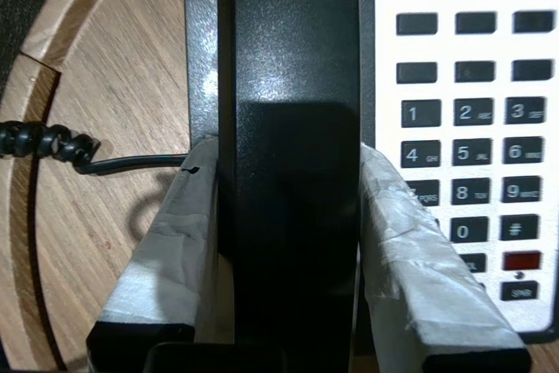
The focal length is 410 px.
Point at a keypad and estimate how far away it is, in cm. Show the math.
Location: (474, 149)
Endpoints: (453, 152), (491, 152)
Size in pixels = 491 - 453 = 38 px
Actual size ≈ 1.6 cm
Distance = focal length * actual size / size in pixels = 410 * 1.6 / 38 = 17.3 cm
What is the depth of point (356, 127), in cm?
9.2
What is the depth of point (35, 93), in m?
0.19
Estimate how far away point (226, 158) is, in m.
0.09
